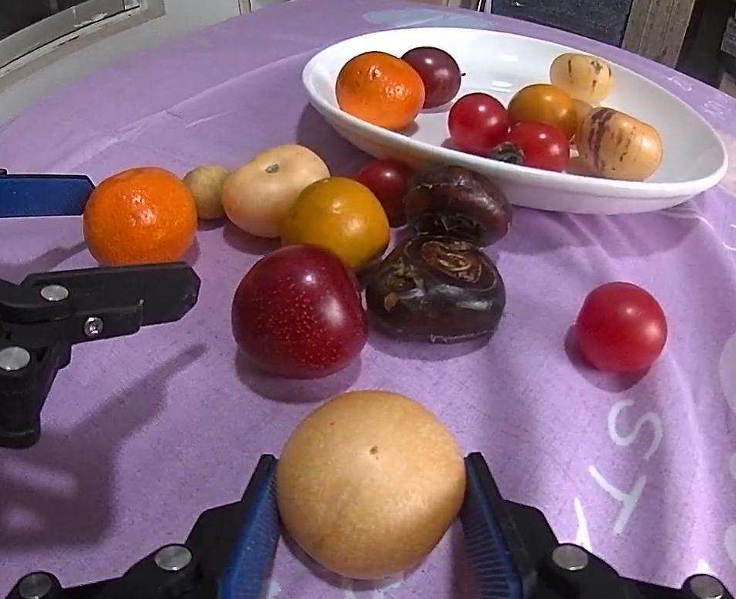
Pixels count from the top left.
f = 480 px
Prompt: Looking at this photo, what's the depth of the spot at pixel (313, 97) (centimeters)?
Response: 22.2 cm.

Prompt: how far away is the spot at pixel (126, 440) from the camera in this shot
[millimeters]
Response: 130 mm.

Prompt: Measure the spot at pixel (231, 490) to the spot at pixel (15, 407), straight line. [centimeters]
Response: 6.5 cm.

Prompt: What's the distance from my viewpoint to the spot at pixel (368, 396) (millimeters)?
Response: 115 mm.

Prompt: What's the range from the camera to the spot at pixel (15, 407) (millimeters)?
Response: 71 mm.

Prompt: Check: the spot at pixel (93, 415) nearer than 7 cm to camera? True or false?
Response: False.

